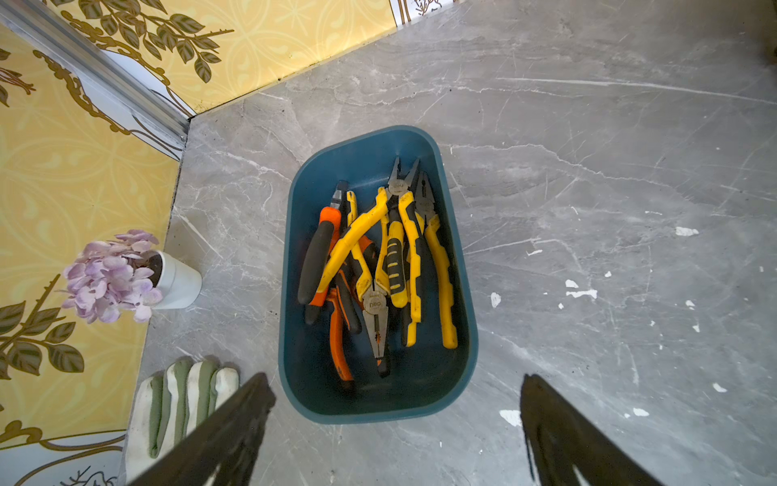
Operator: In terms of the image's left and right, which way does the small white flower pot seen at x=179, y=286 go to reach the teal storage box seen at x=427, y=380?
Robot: Right.
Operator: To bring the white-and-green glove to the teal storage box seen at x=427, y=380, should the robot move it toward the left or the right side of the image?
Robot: Right.
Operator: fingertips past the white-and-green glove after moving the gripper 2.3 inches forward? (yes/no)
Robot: No.
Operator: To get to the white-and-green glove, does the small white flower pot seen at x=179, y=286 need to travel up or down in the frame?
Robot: Down.
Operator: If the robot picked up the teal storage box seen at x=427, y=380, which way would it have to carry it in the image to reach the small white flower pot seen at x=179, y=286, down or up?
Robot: Up.
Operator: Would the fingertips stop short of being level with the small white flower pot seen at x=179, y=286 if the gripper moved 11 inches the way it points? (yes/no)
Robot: No.
